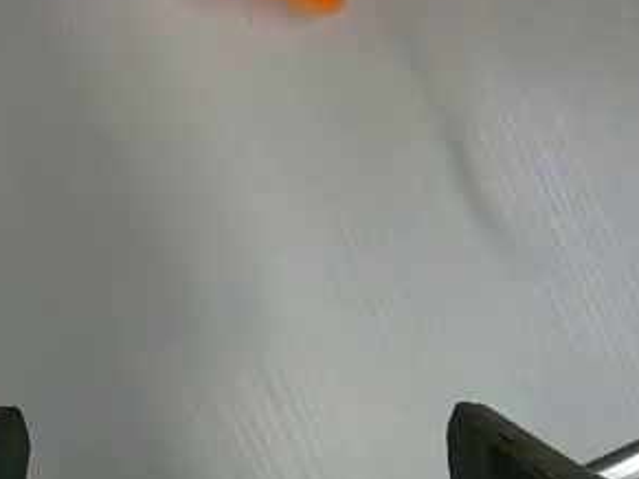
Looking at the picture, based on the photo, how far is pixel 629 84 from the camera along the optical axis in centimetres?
45.3

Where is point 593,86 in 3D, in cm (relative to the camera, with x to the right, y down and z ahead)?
(13.5, -7.5, 45.0)

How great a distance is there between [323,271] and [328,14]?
4.78 inches

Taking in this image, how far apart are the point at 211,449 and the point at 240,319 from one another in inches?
2.59

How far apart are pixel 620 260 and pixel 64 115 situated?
28.5 centimetres

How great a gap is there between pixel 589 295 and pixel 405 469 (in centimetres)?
12.8

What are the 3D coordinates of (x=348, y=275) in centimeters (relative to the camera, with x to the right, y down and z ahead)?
(1.3, 1.9, 42.8)

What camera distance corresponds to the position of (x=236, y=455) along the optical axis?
0.417m

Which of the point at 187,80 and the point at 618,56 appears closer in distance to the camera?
the point at 187,80

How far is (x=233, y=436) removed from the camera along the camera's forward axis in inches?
16.42

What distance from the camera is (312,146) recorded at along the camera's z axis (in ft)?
1.400

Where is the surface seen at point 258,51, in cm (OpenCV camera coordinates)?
(-3.1, -9.0, 42.3)

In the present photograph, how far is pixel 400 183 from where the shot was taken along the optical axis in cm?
43.3

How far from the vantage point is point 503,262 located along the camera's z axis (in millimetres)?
441

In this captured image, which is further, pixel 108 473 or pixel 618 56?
pixel 618 56

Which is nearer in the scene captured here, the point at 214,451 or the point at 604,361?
the point at 214,451

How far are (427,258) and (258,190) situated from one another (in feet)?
0.297

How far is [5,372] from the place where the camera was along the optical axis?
40.0 centimetres

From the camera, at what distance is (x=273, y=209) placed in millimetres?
423

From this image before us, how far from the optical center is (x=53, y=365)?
0.403 m

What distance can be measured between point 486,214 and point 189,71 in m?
0.162
